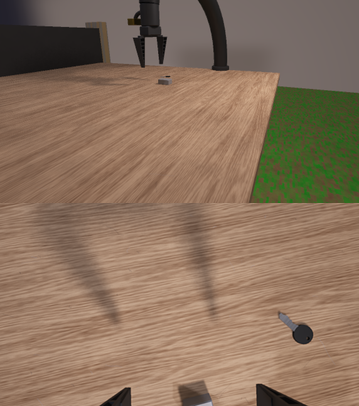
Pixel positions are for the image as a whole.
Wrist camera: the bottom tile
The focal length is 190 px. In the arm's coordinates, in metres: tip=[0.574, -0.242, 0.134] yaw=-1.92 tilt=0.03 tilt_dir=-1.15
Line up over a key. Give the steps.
Key: at (298, 330)
Where the gripper would land: (187, 369)
Error right in the image ≈ 0.121 m
Error up in the image ≈ 0.039 m
Image right, in the arm's axes = (cos(yaw), sin(yaw)) = (cos(-1.92), sin(-1.92)) = (-0.342, -0.940)
Image up, in the arm's axes = (-sin(yaw), cos(yaw)) = (0.940, -0.342)
Move = error right × image right + error up × image up = 0.121 × (-0.342, -0.940) + 0.039 × (0.940, -0.342) = (-0.005, -0.127) m
Goal = tip + move = (0.574, -0.242) + (-0.005, -0.127) = (0.569, -0.369) m
Length of the move = √((-0.005)² + (-0.127)²) = 0.127 m
Lined up before moving (within 0.02 m)? 0.127 ≥ 0.02, so no
